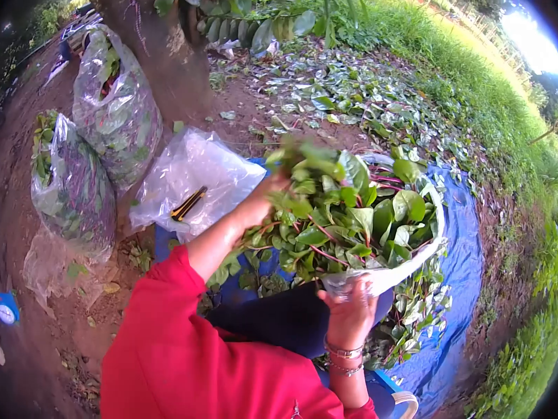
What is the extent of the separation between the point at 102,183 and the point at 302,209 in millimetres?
628

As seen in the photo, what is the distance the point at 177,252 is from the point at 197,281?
5.4 cm

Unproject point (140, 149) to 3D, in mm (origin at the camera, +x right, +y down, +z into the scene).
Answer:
(-421, -186, 540)

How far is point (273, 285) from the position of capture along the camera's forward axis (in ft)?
2.32

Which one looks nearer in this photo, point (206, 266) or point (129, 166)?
point (206, 266)

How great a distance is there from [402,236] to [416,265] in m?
0.07

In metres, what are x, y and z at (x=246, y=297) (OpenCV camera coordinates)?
(-0.108, 0.299, 0.678)

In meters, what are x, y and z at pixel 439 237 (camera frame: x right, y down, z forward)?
(0.342, 0.056, 0.358)

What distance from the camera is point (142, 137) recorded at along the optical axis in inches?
20.16

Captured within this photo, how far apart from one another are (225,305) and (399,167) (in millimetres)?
660

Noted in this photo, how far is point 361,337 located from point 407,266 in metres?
0.14

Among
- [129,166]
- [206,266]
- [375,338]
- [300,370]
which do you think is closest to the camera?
[300,370]

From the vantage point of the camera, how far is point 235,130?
80.8 centimetres

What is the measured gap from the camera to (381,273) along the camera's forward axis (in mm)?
294

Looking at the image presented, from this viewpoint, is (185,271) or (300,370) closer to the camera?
(300,370)

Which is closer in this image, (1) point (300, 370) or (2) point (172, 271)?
(1) point (300, 370)

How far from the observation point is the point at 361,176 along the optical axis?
0.32 metres

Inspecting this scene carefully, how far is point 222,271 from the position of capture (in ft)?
1.19

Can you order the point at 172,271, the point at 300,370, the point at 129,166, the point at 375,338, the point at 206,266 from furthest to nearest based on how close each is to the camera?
the point at 375,338, the point at 129,166, the point at 206,266, the point at 172,271, the point at 300,370

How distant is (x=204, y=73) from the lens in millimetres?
664

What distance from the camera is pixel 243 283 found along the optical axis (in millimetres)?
695

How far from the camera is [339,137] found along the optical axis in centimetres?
91.6

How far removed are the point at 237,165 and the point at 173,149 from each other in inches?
9.40
